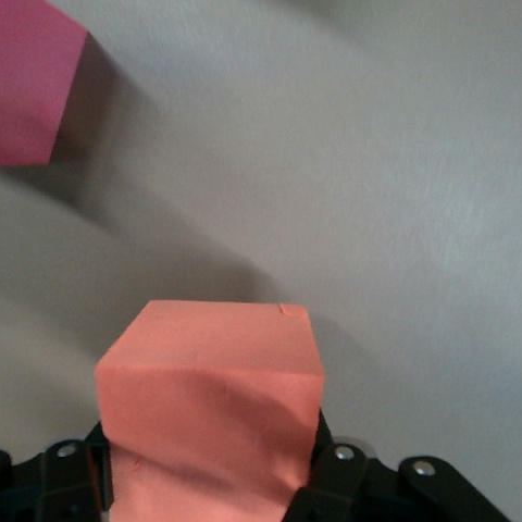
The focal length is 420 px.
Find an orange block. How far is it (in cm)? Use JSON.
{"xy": [211, 386], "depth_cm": 11.1}
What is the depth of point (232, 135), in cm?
18.1
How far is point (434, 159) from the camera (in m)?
0.179
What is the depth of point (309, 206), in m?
0.187
